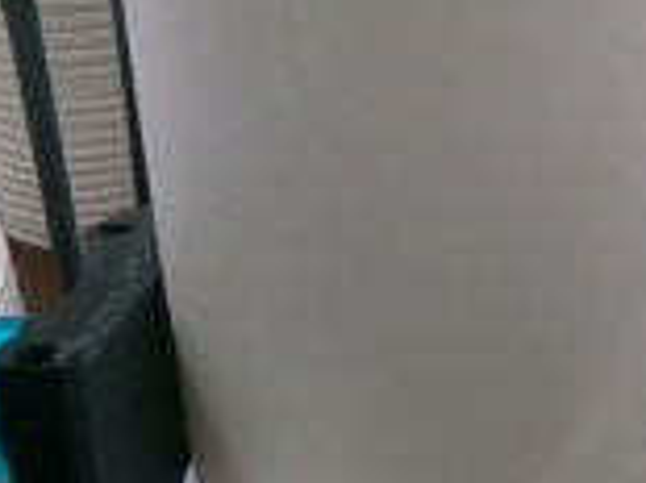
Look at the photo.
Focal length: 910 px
<question>Length of the straight line joining the smooth outer wall at column 468, row 210 and the surface at column 297, row 77?</question>
<answer>1.5 centimetres.</answer>
<question>distance camera the smooth outer wall at column 468, row 210
A: 9.5 centimetres
B: 14.1 centimetres
C: 6.4 centimetres
D: 4.3 centimetres</question>
<answer>C</answer>
<question>What depth would a depth sensor at the camera report for the surface at column 531, row 368?
A: 18.0 centimetres
B: 11.2 centimetres
C: 4.3 centimetres
D: 6.9 centimetres</question>
<answer>D</answer>
<question>If I drew a straight line from the surface at column 614, row 347 to the surface at column 531, row 368, how long would it be?</question>
<answer>0.7 centimetres.</answer>
<question>distance camera the surface at column 614, row 347
A: 3.2 centimetres
B: 7.0 centimetres</question>
<answer>B</answer>
<question>Estimate the camera's range to the surface at column 560, row 368.
A: 6.9 centimetres
B: 2.0 centimetres
C: 3.8 centimetres
D: 12.9 centimetres</question>
<answer>A</answer>
<question>Distance of the surface at column 531, row 206 from the lens?
A: 3.1 centimetres
B: 2.2 centimetres
C: 4.5 centimetres
D: 6.3 centimetres</question>
<answer>D</answer>
